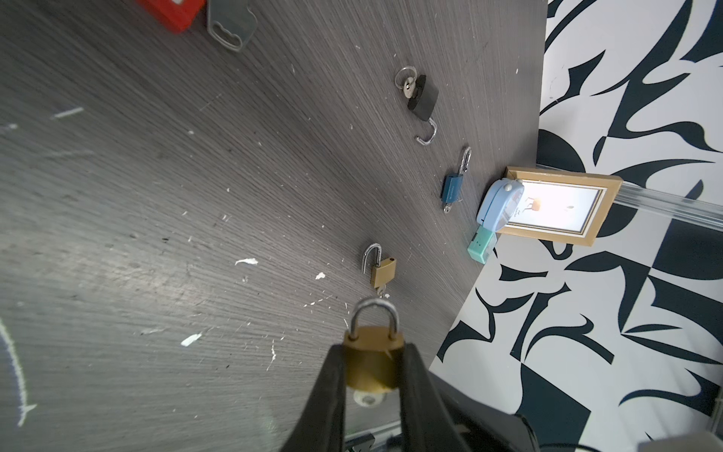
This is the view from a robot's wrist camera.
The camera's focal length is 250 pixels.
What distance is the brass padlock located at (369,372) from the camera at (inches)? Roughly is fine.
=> 3 in.
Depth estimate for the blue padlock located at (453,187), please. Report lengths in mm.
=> 355 mm.
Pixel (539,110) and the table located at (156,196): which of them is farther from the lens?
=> Pixel (539,110).
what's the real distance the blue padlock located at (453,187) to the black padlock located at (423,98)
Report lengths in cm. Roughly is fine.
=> 14 cm.
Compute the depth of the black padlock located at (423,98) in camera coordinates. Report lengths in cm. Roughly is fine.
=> 25 cm.
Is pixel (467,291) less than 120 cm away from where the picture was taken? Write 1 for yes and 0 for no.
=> 1
